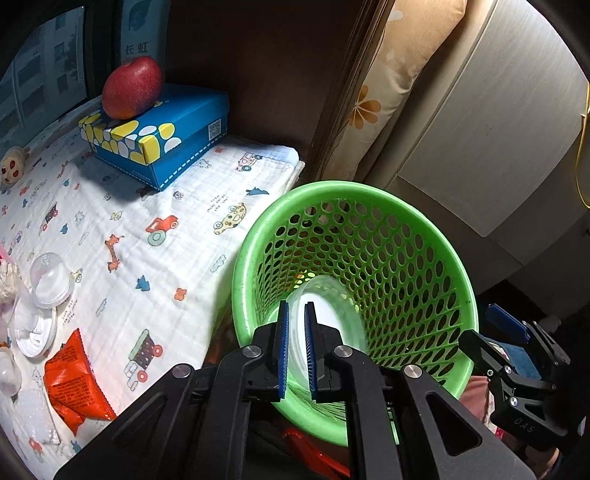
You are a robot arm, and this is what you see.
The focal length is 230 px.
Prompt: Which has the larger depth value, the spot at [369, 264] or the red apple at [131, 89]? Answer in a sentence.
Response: The spot at [369, 264], it's more distant.

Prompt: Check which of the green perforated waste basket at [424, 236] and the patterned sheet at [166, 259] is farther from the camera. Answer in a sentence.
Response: I think the green perforated waste basket.

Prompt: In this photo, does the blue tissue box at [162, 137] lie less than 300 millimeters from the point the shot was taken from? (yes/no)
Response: Yes.

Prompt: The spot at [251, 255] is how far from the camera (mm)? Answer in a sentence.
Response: The spot at [251, 255] sits about 172 millimeters away.

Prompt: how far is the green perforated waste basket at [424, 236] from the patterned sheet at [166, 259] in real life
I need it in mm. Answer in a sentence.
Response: I'd say 303 millimeters.

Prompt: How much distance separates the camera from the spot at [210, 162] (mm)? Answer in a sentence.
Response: That's 286 millimeters.

